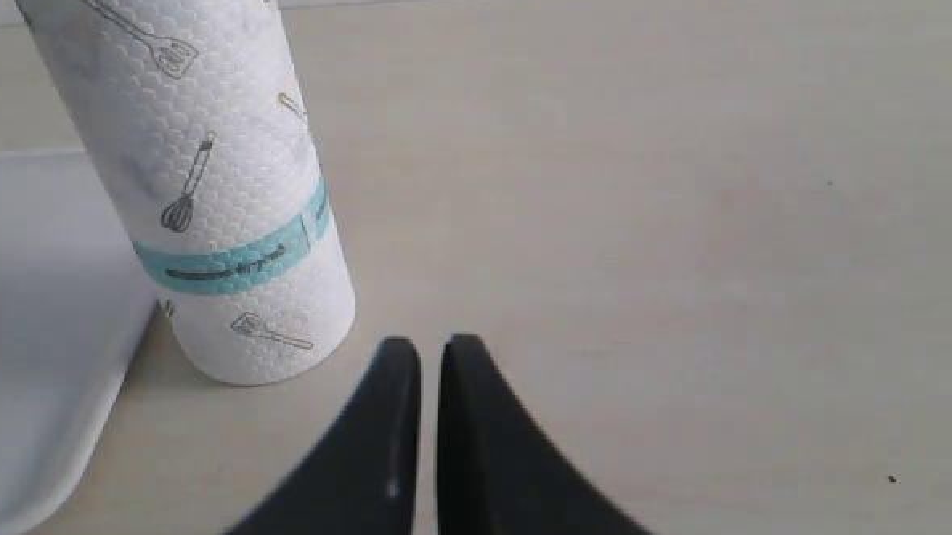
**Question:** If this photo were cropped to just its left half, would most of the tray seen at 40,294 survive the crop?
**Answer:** Yes.

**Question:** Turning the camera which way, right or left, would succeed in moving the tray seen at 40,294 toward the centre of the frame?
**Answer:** Left.

